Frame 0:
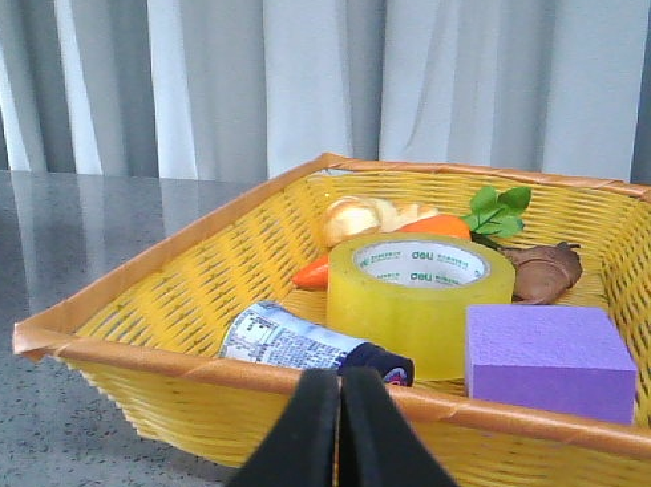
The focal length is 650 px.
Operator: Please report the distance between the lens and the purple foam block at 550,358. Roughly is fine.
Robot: 0.25 meters
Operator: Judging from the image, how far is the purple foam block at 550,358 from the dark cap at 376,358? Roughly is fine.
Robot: 0.07 meters
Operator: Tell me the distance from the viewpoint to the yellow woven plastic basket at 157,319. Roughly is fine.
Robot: 0.33 meters
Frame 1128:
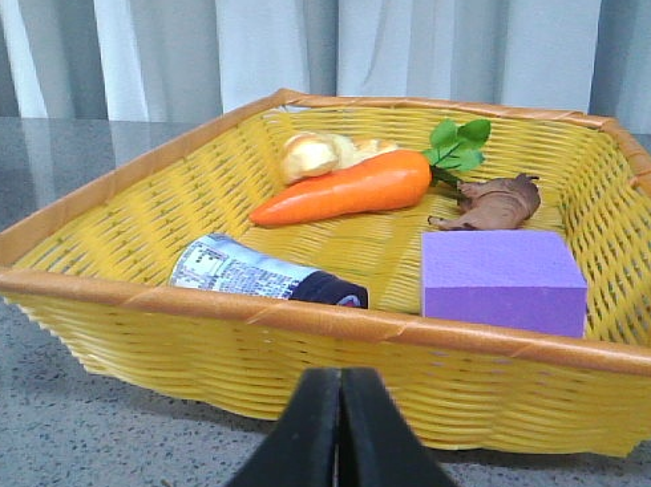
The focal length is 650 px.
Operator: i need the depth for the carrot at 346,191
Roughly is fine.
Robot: 0.46 meters
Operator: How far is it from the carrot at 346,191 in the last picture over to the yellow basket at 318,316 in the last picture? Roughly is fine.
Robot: 0.26 meters
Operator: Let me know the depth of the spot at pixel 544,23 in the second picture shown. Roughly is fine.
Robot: 0.68 meters
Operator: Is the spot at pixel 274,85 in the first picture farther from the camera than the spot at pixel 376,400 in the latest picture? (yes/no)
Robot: yes
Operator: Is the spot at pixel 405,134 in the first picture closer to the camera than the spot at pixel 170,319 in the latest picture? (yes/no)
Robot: no
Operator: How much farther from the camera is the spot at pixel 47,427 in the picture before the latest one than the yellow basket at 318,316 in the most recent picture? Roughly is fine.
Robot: 0.12 meters
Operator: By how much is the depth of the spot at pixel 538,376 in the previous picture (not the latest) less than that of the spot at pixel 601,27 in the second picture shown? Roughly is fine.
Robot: 0.44 meters
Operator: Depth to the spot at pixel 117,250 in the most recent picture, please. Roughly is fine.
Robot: 0.33 meters
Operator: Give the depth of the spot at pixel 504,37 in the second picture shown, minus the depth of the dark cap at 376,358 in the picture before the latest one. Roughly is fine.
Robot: 0.42 meters
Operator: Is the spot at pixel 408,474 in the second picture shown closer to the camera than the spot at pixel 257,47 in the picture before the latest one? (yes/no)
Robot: yes
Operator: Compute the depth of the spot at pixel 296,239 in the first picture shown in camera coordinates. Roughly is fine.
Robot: 0.49 meters
